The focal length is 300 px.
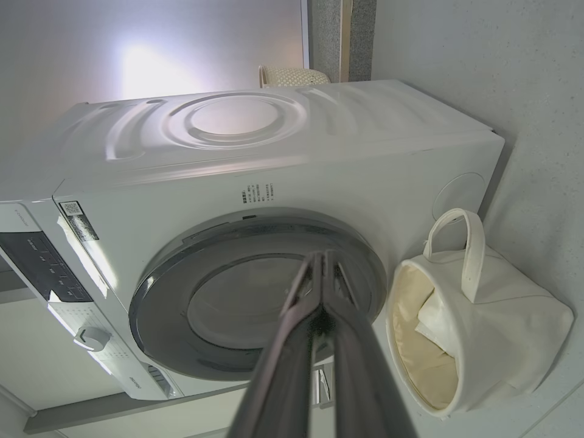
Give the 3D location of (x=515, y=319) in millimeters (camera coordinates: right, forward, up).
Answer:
(327, 403, -149)

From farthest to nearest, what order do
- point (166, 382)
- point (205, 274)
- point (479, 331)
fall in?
1. point (166, 382)
2. point (205, 274)
3. point (479, 331)

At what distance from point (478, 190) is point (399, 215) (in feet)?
0.488

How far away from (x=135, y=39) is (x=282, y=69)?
532 mm

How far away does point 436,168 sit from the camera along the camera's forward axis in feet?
1.520

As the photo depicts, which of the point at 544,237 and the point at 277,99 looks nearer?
the point at 544,237

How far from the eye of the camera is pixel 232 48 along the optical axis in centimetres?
117.2

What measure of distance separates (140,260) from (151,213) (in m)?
0.088

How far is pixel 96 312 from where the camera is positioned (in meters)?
0.523

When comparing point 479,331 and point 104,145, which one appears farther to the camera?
point 104,145

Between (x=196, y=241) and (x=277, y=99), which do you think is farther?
(x=277, y=99)

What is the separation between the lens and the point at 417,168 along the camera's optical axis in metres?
0.458

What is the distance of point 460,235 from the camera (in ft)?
1.730

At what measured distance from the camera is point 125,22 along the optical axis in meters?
1.078

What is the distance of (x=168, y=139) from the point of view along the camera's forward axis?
0.527 metres

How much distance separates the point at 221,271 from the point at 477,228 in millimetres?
402

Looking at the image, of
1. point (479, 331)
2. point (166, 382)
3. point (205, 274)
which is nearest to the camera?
point (479, 331)

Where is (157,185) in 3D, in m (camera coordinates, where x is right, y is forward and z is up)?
(-0.182, 0.425, 0.045)

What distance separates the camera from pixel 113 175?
43.4cm

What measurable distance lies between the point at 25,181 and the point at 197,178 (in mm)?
226

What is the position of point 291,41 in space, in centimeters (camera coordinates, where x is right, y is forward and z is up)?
(-0.2, 118.4, 70.7)

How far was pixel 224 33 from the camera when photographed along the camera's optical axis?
1.140m

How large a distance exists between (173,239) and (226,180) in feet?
0.427
